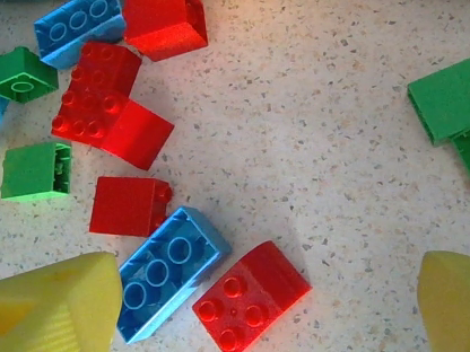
1. width of the red lego at x=261, y=287, in m? Round it.
0.03
2. Report the depth value at the blue brick at x=181, y=255. I need it in m. Round it.
0.22
3. What distance separates the blue lego at x=93, y=16 from the camera, in m? Round it.
0.28
4. What's the range from the camera to the red lego at x=261, y=287, in m? Round it.
0.20
5. real length of the red lego at x=261, y=287, in m? Round it.
0.05
